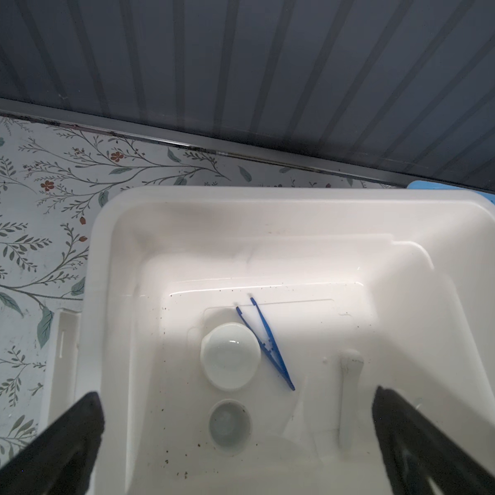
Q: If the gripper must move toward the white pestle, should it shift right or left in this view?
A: right
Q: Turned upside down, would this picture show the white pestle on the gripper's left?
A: yes
